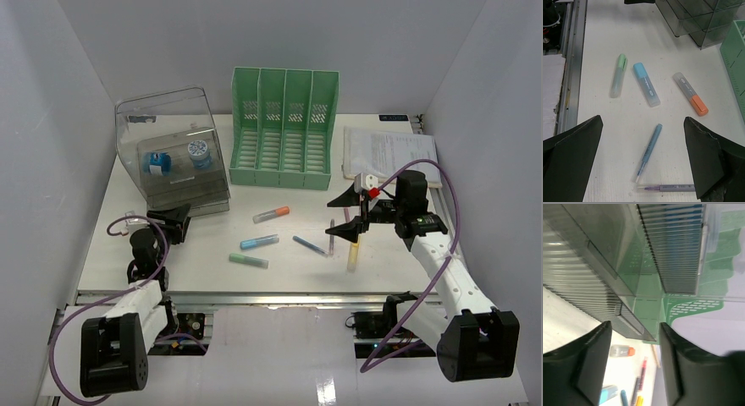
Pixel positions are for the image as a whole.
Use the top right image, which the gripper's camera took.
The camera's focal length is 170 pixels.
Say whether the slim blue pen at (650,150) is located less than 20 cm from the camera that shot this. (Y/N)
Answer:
N
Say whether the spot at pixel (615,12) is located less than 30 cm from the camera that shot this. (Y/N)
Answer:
N
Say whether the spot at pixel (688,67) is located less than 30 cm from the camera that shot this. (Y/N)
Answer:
N
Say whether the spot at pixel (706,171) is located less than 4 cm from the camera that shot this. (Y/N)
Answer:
N
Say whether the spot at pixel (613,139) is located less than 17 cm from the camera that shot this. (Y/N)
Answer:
N
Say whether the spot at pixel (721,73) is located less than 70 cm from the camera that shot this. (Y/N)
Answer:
Y
